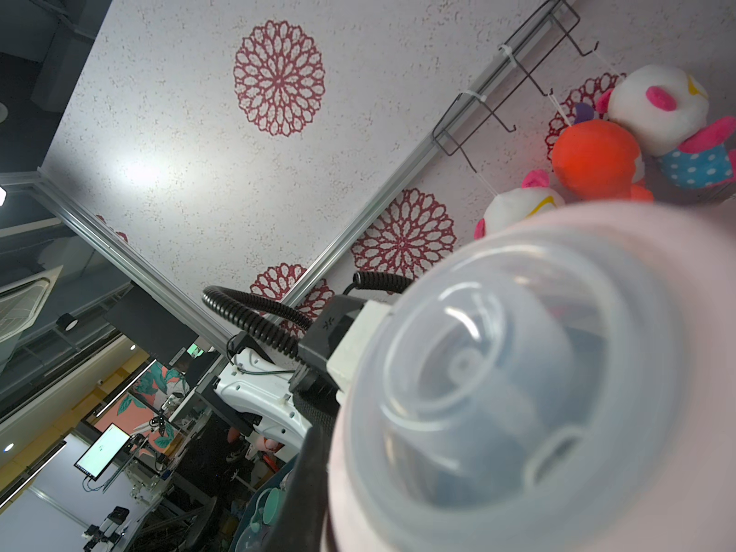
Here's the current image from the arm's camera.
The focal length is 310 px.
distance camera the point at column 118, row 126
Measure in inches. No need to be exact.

22 in.

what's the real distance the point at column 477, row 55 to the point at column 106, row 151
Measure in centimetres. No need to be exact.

72 cm.

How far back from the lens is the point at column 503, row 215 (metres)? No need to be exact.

0.51 m.

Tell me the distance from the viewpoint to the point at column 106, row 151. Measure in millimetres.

570 mm.

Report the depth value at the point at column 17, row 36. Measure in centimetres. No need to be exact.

165 cm.

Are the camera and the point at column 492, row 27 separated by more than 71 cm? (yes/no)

No.

